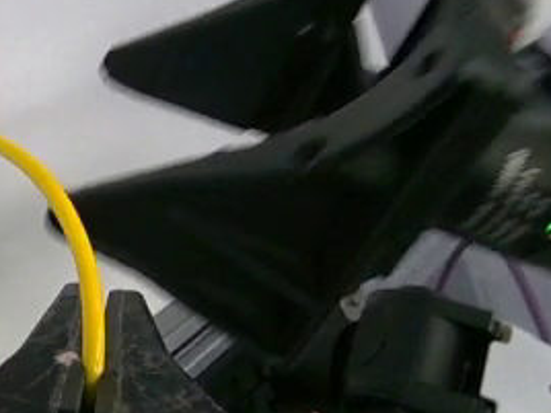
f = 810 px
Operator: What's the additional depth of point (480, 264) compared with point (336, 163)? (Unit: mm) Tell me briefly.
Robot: Point (480, 264) is farther by 594 millimeters.
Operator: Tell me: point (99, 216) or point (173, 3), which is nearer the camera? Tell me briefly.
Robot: Point (99, 216) is closer to the camera.
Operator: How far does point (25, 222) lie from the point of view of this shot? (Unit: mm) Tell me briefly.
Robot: I'd estimate 418 millimeters.
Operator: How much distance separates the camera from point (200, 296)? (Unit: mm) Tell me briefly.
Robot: The depth is 227 millimeters.
